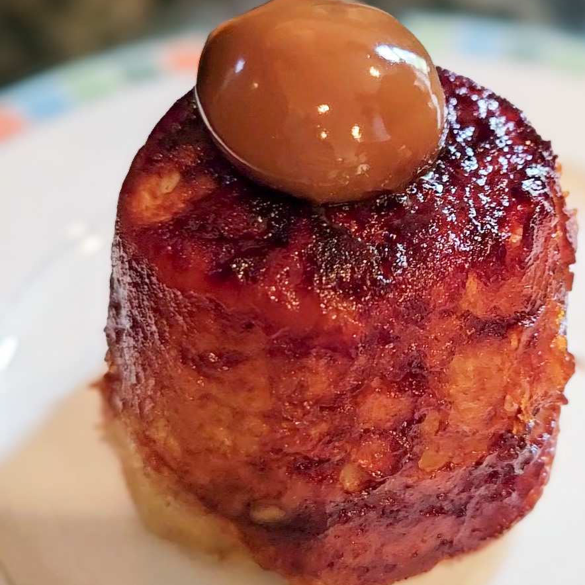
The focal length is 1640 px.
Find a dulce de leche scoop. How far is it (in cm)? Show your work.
Position in the image: (321, 98)
Endpoints: (201, 63), (443, 132)
Size in pixels = √((443 - 201)² + (132 - 63)²) = 252 px
Real size ≈ 3.5 cm
Depth = focal length × real size / size in pixels = 1640 × 3.5 / 252 = 22.8 cm
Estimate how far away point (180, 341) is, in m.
0.232
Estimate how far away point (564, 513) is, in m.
0.266
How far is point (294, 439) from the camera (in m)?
0.232
